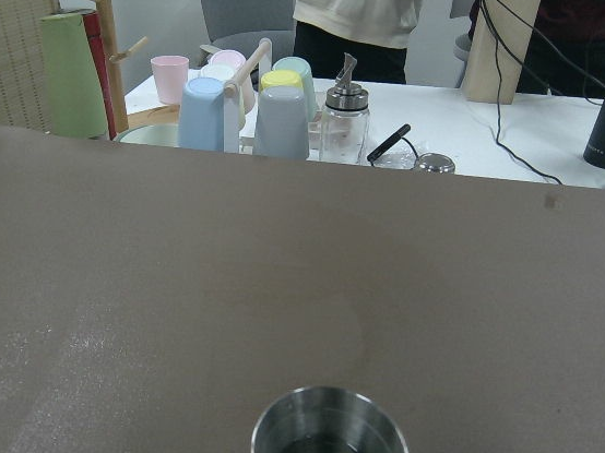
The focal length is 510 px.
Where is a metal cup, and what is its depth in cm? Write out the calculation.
Location: (321, 437)
Edges: (252, 437), (402, 437)
Span in pixels = 402 - 252 = 150 px
Actual span ≈ 4.7 cm
Depth = focal length · actual span / span in pixels = 510 · 4.7 / 150 = 16.0 cm
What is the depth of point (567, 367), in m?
0.34
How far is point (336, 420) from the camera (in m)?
0.17
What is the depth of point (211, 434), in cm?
28.8
